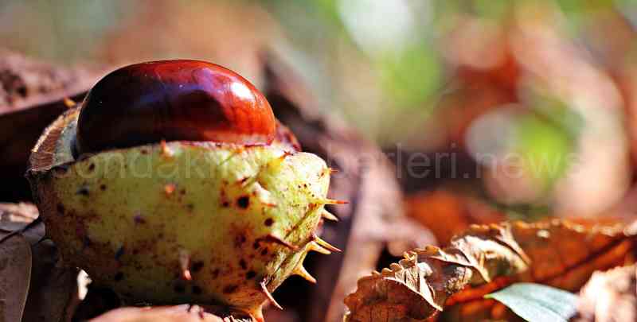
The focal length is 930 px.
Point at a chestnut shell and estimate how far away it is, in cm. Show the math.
Pixel: (173, 107)
Edge pixels: (80, 112), (268, 104)
Apparent size = sqrt((268 - 80)**2 + (112 - 104)**2) = 188 px
Physical size ~ 3.1 cm
Distance = focal length * physical size / apparent size = 930 * 3.1 / 188 = 15.3 cm
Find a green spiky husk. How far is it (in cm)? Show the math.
Pixel: (181, 215)
Edge pixels: (37, 201), (314, 227)
Apparent size = sqrt((314 - 37)**2 + (227 - 201)**2) = 278 px
Physical size ~ 4.5 cm
Distance = focal length * physical size / apparent size = 930 * 4.5 / 278 = 15.1 cm
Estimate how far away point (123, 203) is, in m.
0.149
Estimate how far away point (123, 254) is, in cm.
15.1
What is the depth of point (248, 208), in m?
0.152
